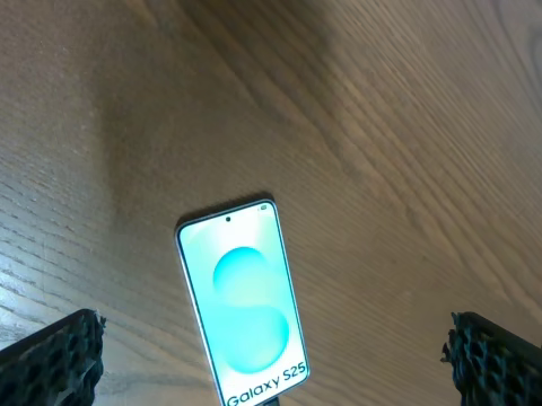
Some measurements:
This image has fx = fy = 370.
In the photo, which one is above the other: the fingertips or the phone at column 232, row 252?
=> The phone at column 232, row 252
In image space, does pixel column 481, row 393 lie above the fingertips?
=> No
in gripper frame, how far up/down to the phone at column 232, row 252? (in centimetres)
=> Down 6.3 centimetres
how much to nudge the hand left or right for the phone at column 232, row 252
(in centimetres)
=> Left 2.7 centimetres
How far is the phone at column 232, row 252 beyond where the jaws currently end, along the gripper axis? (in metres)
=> 0.133 metres
